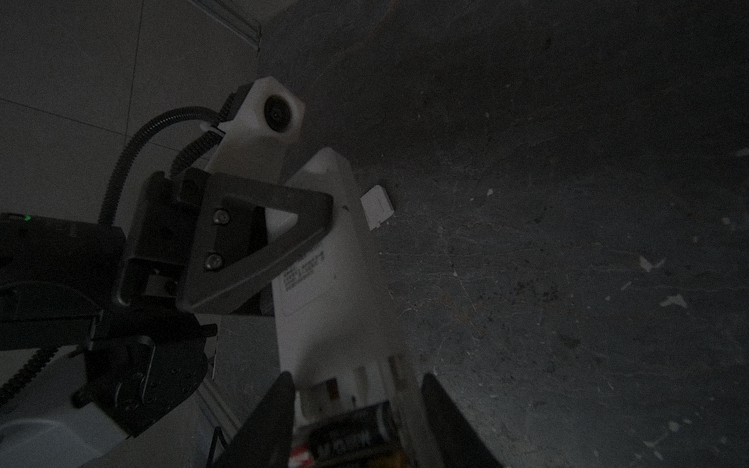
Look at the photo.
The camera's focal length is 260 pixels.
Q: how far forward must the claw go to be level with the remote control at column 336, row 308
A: 10 mm
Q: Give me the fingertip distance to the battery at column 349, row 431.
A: 16 mm
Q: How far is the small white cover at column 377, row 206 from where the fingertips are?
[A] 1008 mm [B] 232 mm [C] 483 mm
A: [B]
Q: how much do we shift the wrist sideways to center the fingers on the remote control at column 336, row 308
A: left: 7 mm
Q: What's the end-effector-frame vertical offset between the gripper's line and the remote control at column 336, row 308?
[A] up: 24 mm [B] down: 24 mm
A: [A]
